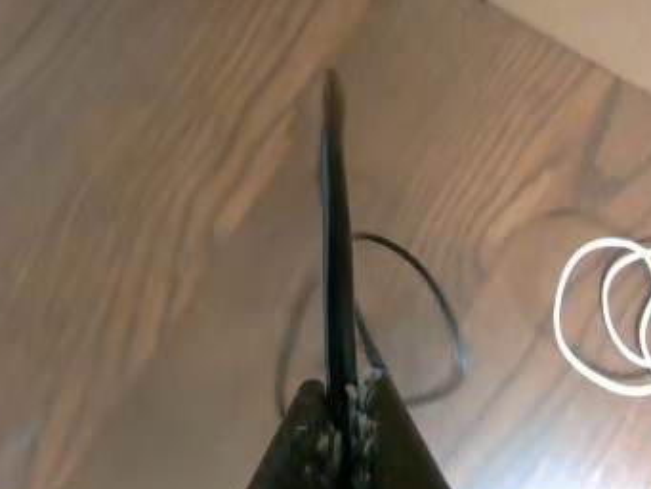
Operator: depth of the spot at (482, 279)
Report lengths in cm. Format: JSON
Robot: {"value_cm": 45.8}
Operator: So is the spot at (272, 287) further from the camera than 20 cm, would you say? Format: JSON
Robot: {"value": true}
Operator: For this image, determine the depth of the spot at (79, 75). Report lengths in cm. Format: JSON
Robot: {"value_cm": 50.1}
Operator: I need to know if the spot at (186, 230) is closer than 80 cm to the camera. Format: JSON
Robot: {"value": true}
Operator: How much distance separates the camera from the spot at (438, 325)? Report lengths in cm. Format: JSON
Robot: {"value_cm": 45.7}
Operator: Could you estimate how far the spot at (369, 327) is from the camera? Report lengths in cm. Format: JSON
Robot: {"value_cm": 46.2}
